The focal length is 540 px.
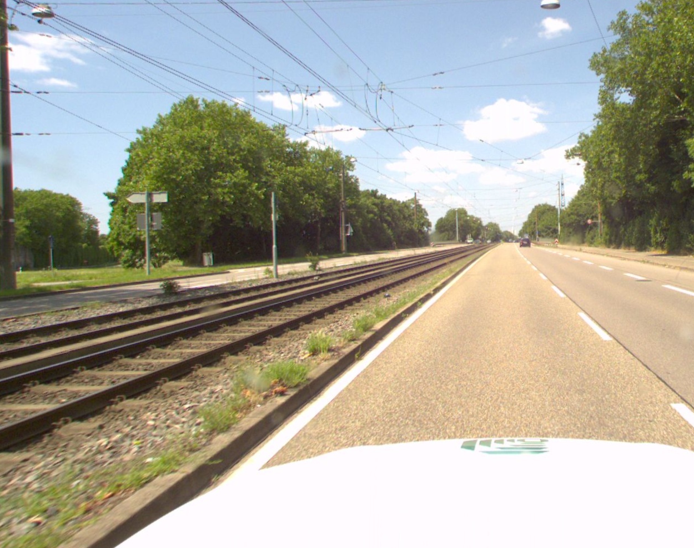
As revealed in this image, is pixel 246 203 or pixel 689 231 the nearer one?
pixel 689 231

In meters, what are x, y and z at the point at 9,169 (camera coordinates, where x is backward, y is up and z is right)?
(-24.55, 4.05, -12.17)

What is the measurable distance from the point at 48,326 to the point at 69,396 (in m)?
6.55

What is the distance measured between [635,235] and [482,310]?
40437 millimetres

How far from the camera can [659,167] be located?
105 feet

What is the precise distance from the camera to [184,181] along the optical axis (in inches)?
2040

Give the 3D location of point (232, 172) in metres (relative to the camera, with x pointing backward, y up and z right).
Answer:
(-51.77, 9.00, -9.40)

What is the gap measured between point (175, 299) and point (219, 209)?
34936 millimetres

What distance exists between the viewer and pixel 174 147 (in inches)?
2025

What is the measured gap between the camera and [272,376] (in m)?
5.54

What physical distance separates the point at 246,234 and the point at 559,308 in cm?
5208

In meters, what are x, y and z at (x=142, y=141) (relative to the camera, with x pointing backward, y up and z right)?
(-52.25, 11.41, -16.59)

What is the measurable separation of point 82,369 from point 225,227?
5172cm

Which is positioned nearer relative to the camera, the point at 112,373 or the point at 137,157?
the point at 112,373

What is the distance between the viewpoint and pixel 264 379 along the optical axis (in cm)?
535

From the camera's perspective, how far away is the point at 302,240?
241 ft

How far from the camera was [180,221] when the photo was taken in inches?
2088

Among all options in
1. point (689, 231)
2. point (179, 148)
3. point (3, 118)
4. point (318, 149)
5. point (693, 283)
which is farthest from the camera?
point (318, 149)

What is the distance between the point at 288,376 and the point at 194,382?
153cm

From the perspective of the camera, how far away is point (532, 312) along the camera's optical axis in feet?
33.9

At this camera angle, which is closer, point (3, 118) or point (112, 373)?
point (112, 373)

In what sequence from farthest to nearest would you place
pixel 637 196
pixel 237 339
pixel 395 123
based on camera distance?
pixel 637 196
pixel 395 123
pixel 237 339

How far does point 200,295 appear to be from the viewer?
1809cm
